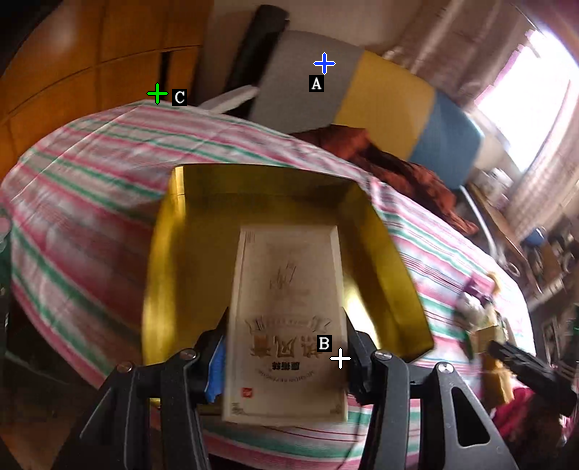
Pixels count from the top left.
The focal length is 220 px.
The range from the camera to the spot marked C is 29.6 in.
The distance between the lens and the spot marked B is 3.3 in.
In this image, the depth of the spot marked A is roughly 27.1 in.
